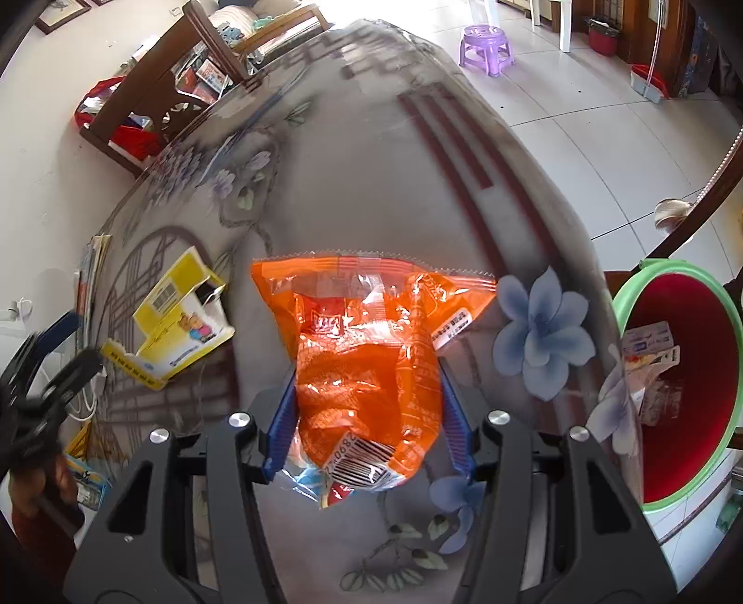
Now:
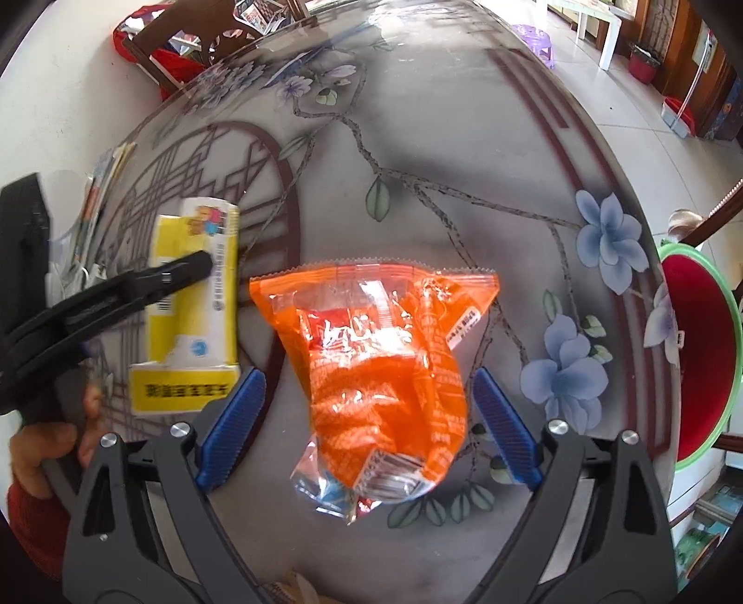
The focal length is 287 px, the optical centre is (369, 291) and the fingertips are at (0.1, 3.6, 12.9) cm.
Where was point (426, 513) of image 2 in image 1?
[369, 583]
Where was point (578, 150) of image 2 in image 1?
[504, 217]
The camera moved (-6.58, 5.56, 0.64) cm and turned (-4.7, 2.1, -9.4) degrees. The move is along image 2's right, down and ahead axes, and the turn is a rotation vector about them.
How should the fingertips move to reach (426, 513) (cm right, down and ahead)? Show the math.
In image 1: (369, 583)
Lens distortion: too large to triangulate
Depth by eye ≈ 11.8 cm
Right of the camera ≈ 3.1 cm
Down from the camera ≈ 12.0 cm
From the fingertips = (right, down, depth) - fingertips = (3.1, 12.0, 11.8) - (0.1, 3.6, 12.9) = (3.0, 8.4, -1.1) cm
Between the fingers? no
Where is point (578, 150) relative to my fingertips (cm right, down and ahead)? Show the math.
In image 1: (504, 217)
Lens distortion: too large to triangulate
Depth by eye ≈ 14.0 cm
Right of the camera ≈ 14.5 cm
Down from the camera ≈ -9.7 cm
From the fingertips = (right, down, depth) - fingertips = (14.5, -9.7, 14.0) - (0.1, 3.6, 12.9) = (14.4, -13.3, 1.1) cm
Between the fingers? no
